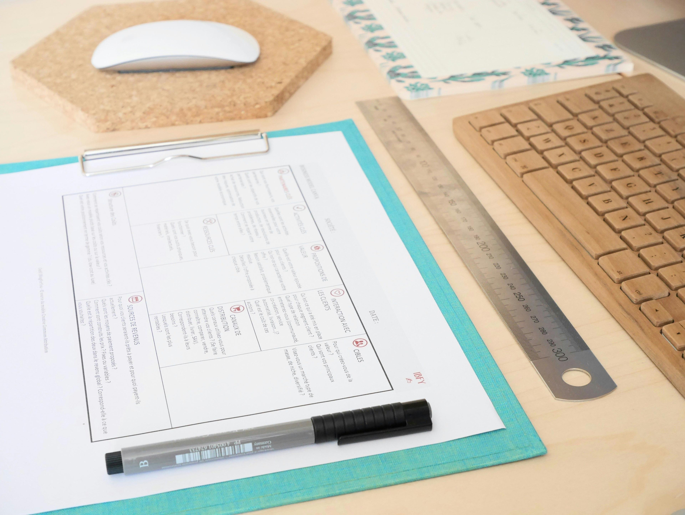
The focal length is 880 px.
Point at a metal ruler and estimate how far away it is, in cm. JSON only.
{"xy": [488, 255], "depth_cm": 46.8}
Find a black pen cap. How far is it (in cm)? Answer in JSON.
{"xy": [373, 422], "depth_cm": 38.4}
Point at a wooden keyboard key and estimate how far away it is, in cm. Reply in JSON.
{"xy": [573, 213], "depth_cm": 47.7}
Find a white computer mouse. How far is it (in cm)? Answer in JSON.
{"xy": [175, 47], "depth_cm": 54.9}
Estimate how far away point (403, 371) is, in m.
0.407
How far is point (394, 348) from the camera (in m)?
0.416
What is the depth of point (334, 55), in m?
0.619
